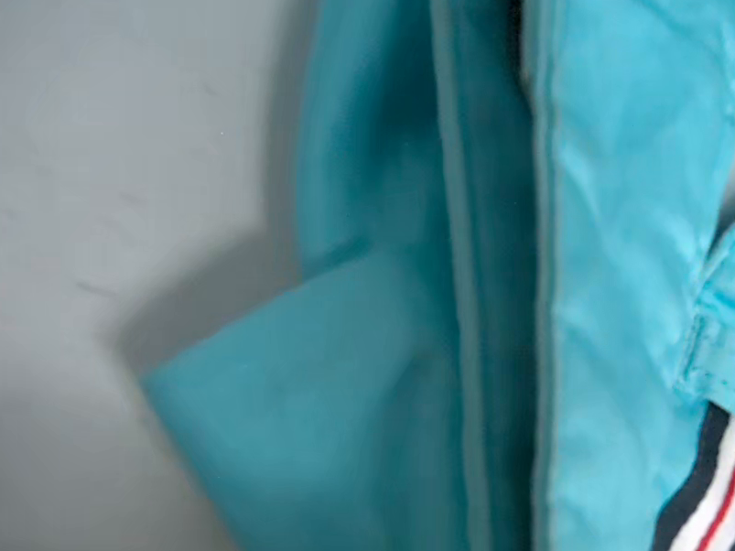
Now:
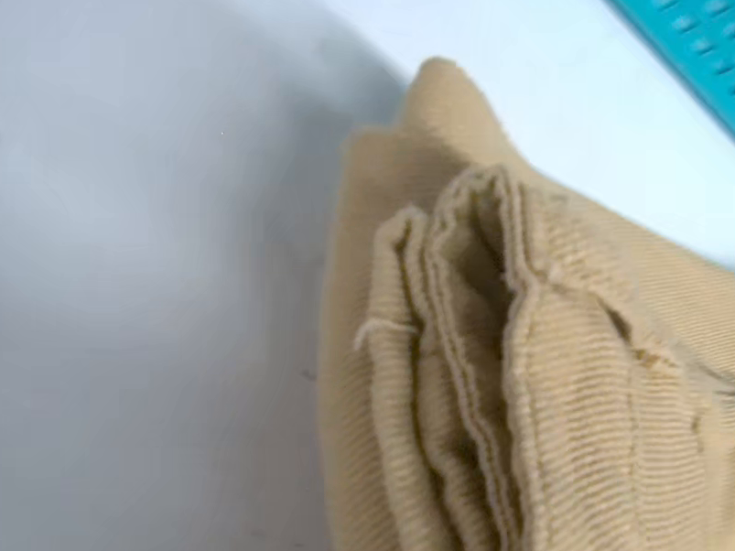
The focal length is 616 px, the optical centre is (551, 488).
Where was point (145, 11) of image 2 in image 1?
out of view
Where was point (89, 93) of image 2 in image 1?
out of view
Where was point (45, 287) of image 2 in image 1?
out of view
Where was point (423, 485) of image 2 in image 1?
moved
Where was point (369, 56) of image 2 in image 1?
out of view
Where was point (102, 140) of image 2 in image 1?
out of view
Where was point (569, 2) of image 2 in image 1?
out of view
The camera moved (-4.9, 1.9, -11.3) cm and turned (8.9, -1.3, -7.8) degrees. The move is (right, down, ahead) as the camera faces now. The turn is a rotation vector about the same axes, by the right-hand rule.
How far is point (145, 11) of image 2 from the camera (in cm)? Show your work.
Match in image 1: out of view, so can't triangulate
Depth ≈ 11.5 cm
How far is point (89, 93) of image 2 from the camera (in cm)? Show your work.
Match in image 1: out of view, so can't triangulate
Depth ≈ 10.9 cm
